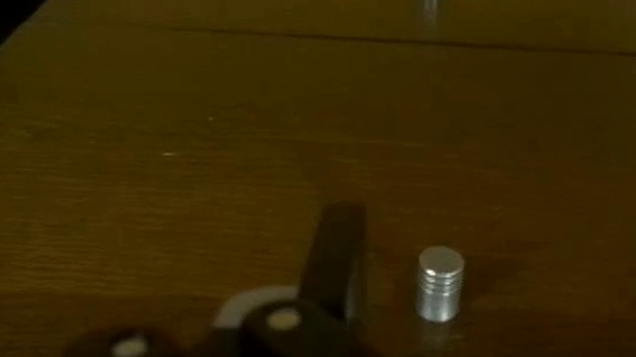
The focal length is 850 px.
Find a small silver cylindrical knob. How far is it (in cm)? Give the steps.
Pixel: (438, 286)
Opposite edges: (436, 324), (442, 246)
Span in pixels = sqrt((442 - 436)**2 + (324 - 246)**2) = 78 px
Actual span ~ 2.0 cm
Depth = focal length * actual span / span in pixels = 850 * 2.0 / 78 = 21.8 cm
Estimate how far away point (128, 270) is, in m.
0.235
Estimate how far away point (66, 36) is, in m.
0.354
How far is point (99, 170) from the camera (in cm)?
27.5
